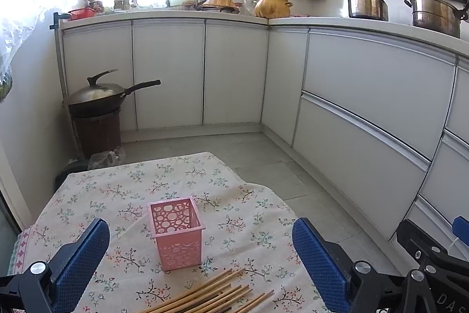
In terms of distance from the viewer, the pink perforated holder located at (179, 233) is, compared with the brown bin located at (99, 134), closer.
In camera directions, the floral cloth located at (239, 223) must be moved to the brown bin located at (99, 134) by 56.6 cm to the left, 24.6 cm up and 53.8 cm forward.
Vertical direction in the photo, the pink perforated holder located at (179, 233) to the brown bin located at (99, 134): up.
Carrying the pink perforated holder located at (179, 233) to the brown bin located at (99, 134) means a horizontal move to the left in the frame.
